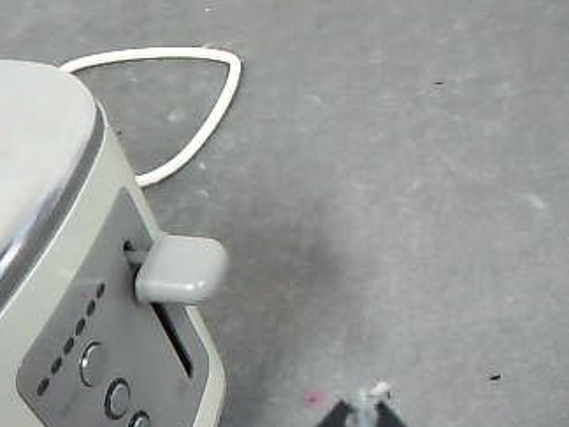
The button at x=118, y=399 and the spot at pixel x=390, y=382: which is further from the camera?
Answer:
The spot at pixel x=390, y=382
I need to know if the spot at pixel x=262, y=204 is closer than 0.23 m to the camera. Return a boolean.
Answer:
False
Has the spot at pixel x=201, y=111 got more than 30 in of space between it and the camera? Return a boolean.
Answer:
False
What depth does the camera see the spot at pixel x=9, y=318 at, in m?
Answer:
About 0.226 m
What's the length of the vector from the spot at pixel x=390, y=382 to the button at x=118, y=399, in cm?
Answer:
About 14.8 cm
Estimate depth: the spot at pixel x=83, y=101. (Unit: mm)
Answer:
About 278 mm
